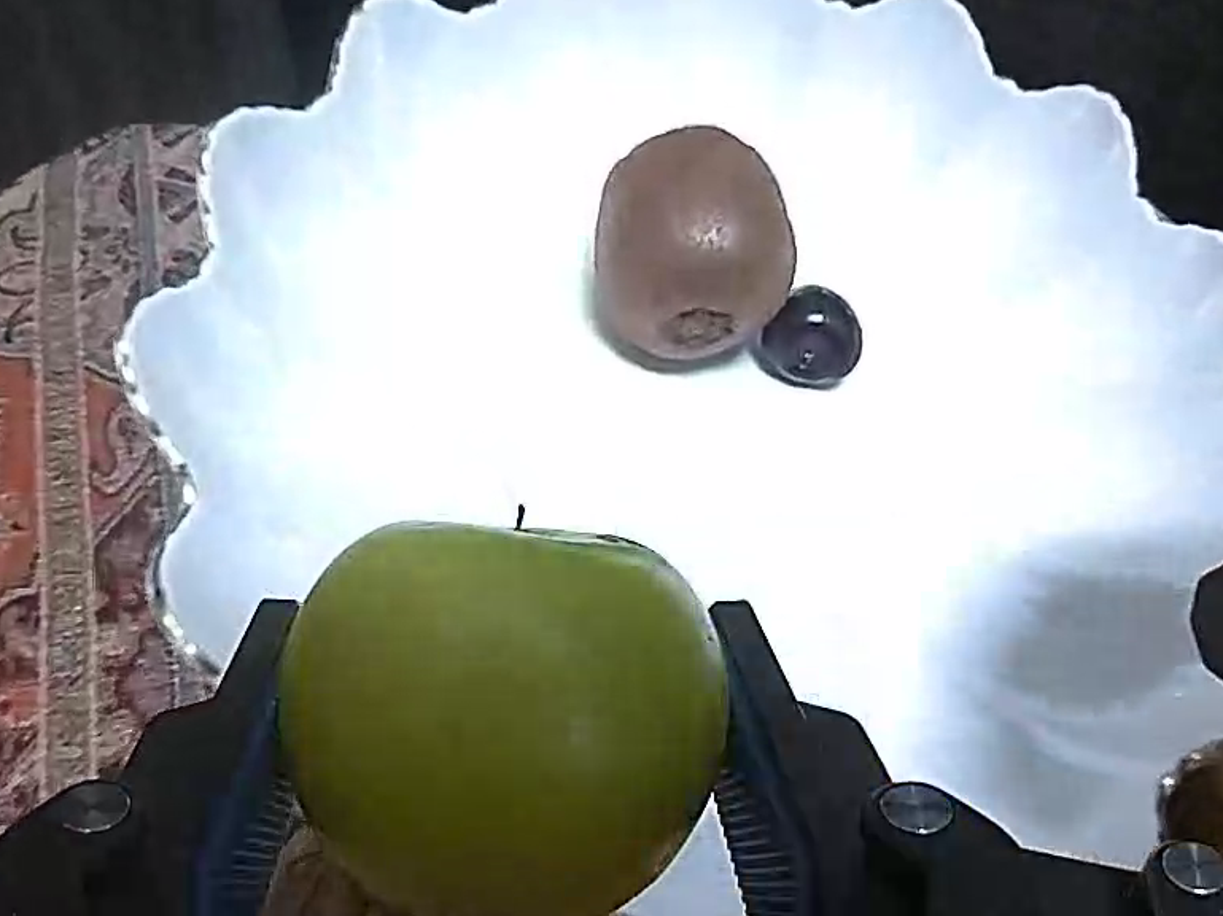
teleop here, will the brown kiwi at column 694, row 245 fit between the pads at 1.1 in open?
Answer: No
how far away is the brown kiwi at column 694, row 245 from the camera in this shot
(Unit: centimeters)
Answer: I'd estimate 23.3 cm.
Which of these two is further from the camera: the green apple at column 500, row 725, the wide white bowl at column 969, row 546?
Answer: The farther one is the wide white bowl.
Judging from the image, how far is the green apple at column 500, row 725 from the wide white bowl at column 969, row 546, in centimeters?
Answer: Roughly 20.0 cm.
